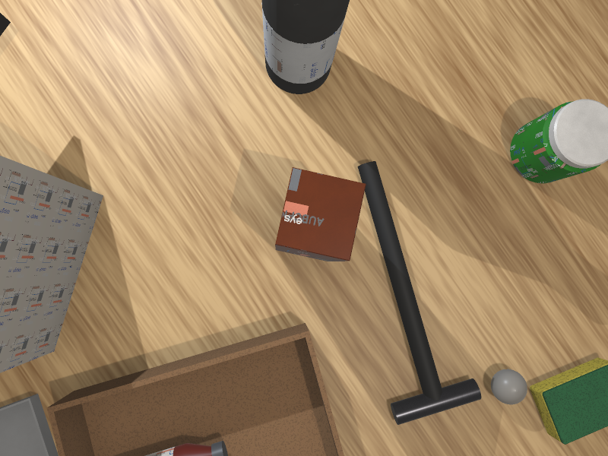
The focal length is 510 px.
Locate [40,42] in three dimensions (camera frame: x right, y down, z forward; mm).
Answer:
(-342, -241, 658)

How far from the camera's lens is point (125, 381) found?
590 millimetres

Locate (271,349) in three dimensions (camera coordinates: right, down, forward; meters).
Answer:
(-0.041, 0.155, 0.644)

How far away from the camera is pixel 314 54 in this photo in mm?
547

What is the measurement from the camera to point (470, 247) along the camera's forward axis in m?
0.67

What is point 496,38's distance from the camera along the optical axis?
27.24 inches

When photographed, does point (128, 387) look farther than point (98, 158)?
No

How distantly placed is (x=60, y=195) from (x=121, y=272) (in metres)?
0.15

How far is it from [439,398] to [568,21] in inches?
21.22

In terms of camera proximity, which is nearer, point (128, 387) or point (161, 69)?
point (128, 387)

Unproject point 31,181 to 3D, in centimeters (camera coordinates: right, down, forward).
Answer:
(-25.0, -4.3, 46.4)

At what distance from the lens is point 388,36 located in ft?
2.24

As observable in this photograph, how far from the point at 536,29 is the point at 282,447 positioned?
2.139 ft

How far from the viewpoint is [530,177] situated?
2.172ft

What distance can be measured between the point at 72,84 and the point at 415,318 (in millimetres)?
532

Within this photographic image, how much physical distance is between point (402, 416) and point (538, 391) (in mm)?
177

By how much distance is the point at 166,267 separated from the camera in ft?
2.12

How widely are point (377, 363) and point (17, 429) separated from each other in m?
0.45

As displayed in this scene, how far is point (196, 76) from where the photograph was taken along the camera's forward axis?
2.184 ft

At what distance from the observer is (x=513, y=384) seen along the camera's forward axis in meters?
0.62

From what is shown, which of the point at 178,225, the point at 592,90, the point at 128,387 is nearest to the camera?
the point at 128,387

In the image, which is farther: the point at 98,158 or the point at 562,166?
the point at 98,158

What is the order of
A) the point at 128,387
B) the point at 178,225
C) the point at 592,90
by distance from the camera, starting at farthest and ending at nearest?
the point at 592,90
the point at 178,225
the point at 128,387
